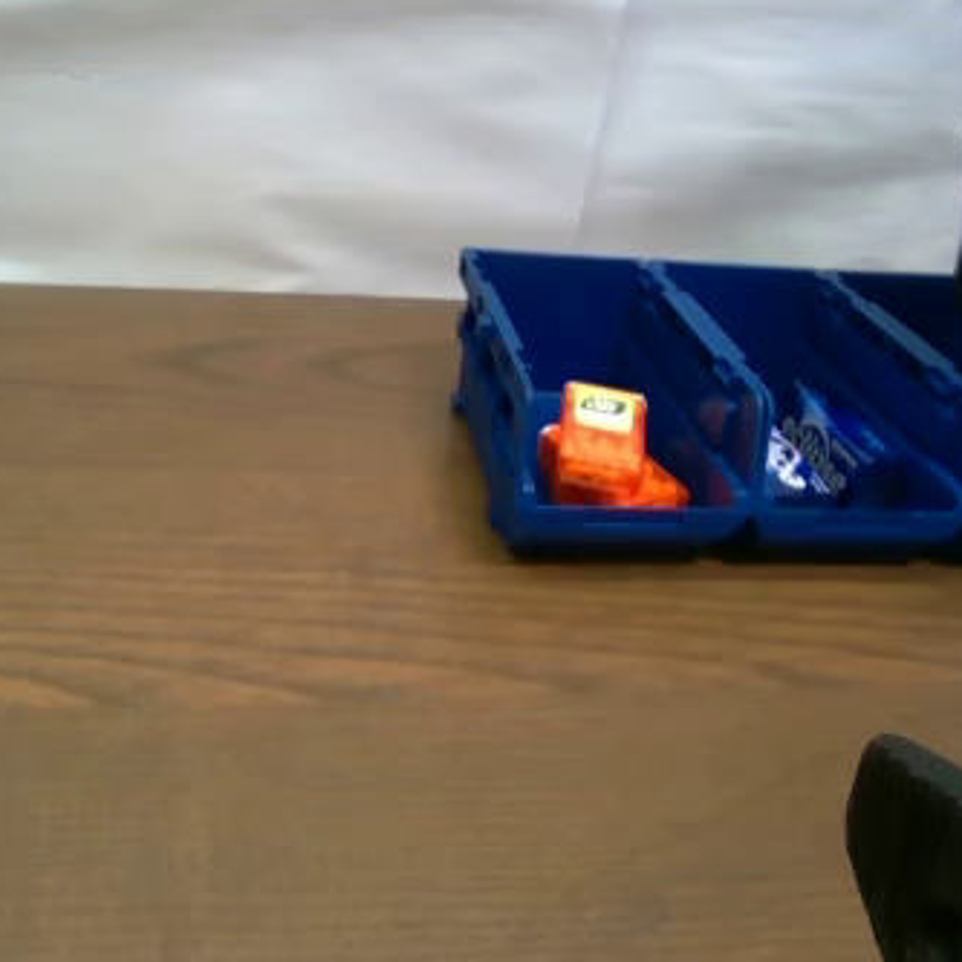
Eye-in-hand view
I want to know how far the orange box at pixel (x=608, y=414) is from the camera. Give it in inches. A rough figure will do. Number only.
16
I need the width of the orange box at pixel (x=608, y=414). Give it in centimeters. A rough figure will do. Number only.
3
